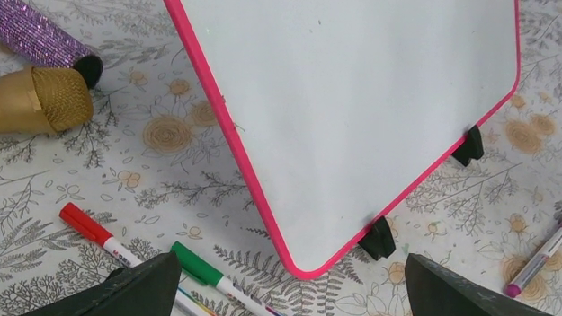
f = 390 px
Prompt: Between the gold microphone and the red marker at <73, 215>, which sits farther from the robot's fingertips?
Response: The gold microphone.

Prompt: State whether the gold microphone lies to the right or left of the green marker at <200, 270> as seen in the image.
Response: Left.

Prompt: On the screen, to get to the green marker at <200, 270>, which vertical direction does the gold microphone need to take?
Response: Down.

